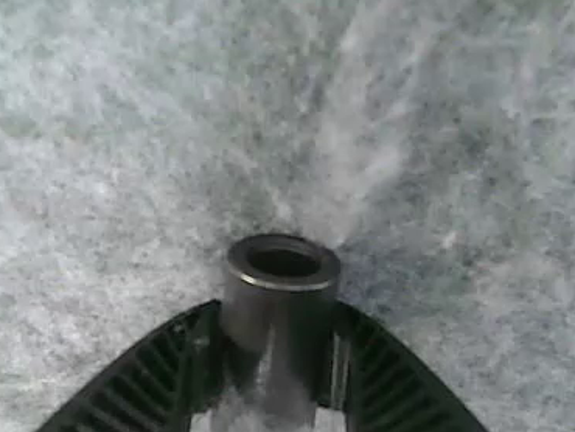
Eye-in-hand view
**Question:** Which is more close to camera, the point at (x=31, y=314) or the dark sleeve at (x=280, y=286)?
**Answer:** dark sleeve at (x=280, y=286)

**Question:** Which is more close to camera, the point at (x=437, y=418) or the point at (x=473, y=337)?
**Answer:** point at (x=437, y=418)

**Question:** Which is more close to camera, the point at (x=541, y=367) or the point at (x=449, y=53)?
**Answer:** point at (x=449, y=53)

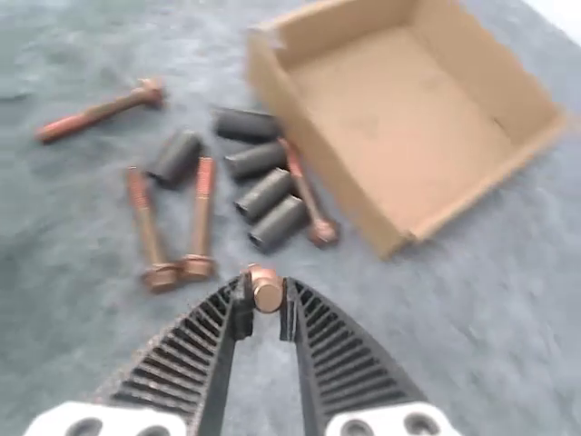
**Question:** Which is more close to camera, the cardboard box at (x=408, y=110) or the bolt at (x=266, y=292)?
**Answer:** bolt

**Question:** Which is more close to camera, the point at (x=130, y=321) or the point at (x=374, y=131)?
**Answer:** point at (x=130, y=321)

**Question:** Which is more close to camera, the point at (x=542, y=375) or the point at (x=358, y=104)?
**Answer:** point at (x=542, y=375)

